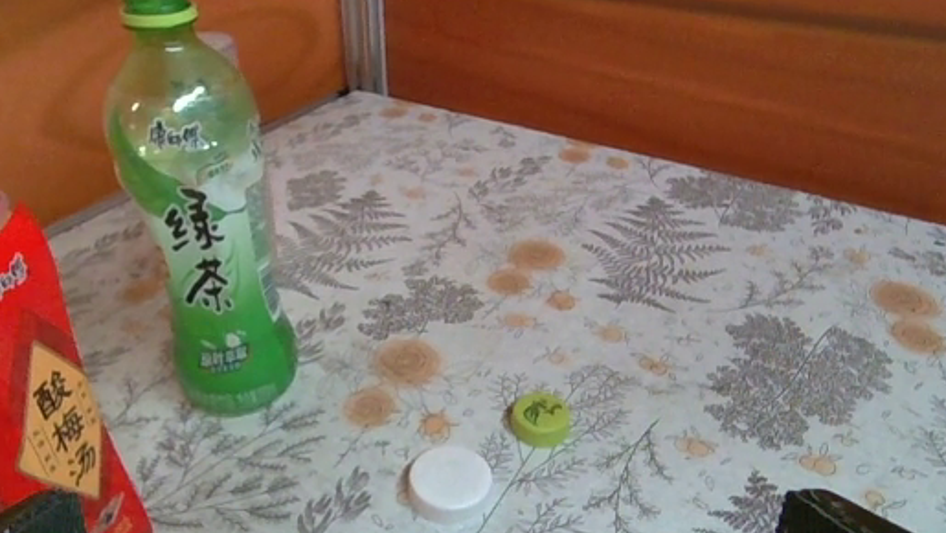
Question: If you push the yellow-green plastic cap at 539,419 sideways from its left side, as seen from the camera, does it move away from the gripper or toward the gripper?
Answer: Away from the gripper.

Question: If a divider were set up midway between the white cap at 449,478 and the green bottle at 180,105, which compartment would the green bottle at 180,105 end up in, from the camera's view: left or right?
Answer: Left.

Question: If a cloth were dragged sideways across the view toward the left, which would be the final one it met, the green bottle at 180,105 or the white cap at 449,478?
Answer: The green bottle.

